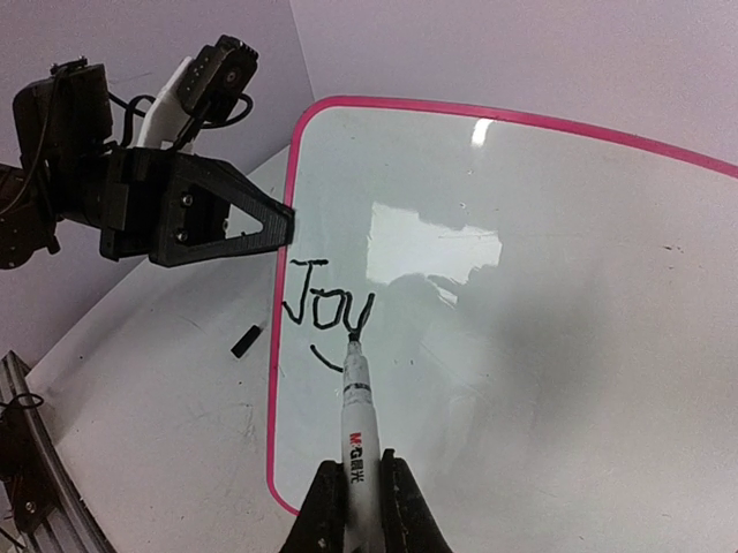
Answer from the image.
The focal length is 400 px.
greater camera distance (pixel (239, 133), pixel (473, 175)): Pixel (239, 133)
greater camera distance (pixel (569, 416), pixel (638, 139)): Pixel (569, 416)
greater camera distance (pixel (572, 528), pixel (642, 191)): Pixel (572, 528)
